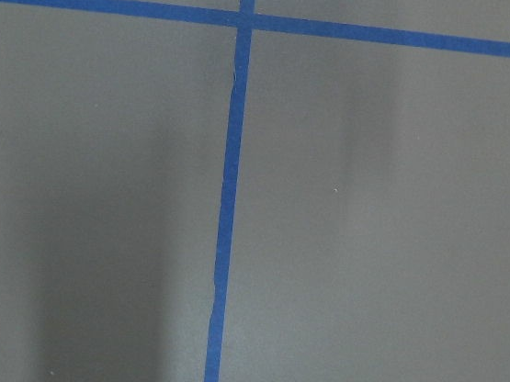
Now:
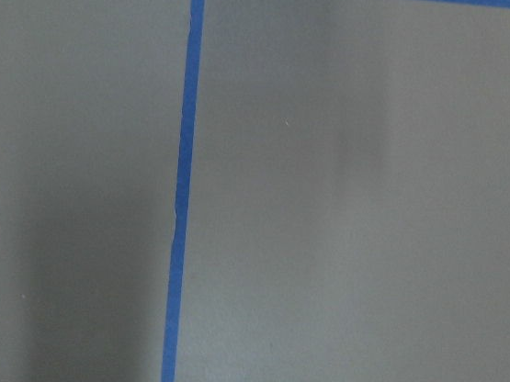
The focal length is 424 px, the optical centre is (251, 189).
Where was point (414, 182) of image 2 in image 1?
[469, 253]
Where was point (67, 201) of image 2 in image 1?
[98, 269]
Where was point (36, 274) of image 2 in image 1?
[64, 344]
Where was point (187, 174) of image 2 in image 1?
[227, 242]
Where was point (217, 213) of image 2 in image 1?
[257, 283]
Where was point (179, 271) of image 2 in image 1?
[216, 344]
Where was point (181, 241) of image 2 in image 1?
[219, 313]
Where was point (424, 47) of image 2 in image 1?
[485, 109]
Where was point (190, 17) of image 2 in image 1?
[234, 73]
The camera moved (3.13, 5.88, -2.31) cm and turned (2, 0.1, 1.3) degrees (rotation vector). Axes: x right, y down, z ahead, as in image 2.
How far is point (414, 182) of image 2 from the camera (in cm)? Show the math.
Match in image 1: (469, 253)
Lens distortion: small
Corrected for the turn = (469, 253) rotated by (-2, -0.1, -1.3) degrees = (471, 263)
Disparity in y = 263 − 182 = 81 px
Pixels from centre = 263 − 189 = 74 px
Depth = (focal length × move down − pixels from centre × move ahead) / disparity = (424 × 5.88 − 74 × (-2.31)) / 81 = (2493.12 − (-170.94)) / 81 = 2664.06 / 81 = 32.9 cm
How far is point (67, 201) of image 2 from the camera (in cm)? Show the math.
Match in image 1: (98, 269)
Lens distortion: small
Corrected for the turn = (98, 269) rotated by (-2, -0.1, -1.3) degrees = (98, 288)
Disparity in y = 288 − 201 = 87 px
Pixels from centre = 288 − 189 = 99 px
Depth = (focal length × move down − pixels from centre × move ahead) / disparity = (424 × 5.88 − 99 × (-2.31)) / 87 = (2493.12 − (-228.69)) / 87 = 2721.81 / 87 = 31.3 cm
